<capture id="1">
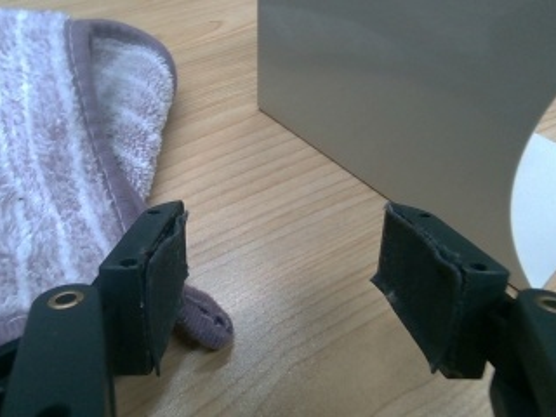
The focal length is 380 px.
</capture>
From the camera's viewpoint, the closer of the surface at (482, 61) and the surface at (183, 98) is the surface at (482, 61).
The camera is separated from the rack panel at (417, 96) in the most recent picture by 4.8 inches.
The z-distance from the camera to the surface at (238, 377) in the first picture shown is 4.2 inches.
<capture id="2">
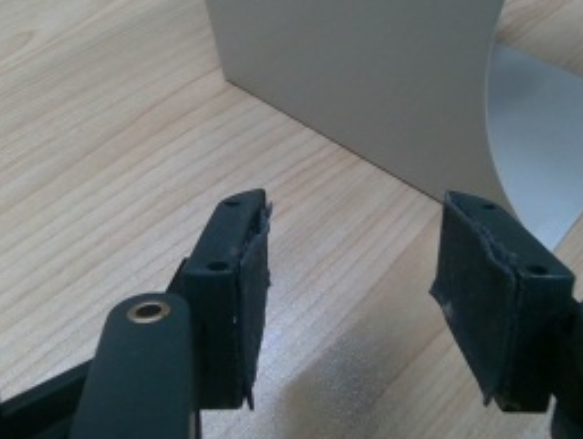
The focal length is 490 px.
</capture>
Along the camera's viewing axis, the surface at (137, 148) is 7.1 inches out.
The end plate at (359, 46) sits 5.4 inches from the camera.
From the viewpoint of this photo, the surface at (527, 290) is 2.7 inches away.
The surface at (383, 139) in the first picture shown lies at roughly 5.5 inches from the camera.
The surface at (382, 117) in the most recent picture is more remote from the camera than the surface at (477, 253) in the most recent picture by 2.5 inches.
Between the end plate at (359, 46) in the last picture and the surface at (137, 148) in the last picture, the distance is 3.5 inches.
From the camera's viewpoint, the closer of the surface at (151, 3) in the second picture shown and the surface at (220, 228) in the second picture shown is the surface at (220, 228) in the second picture shown.
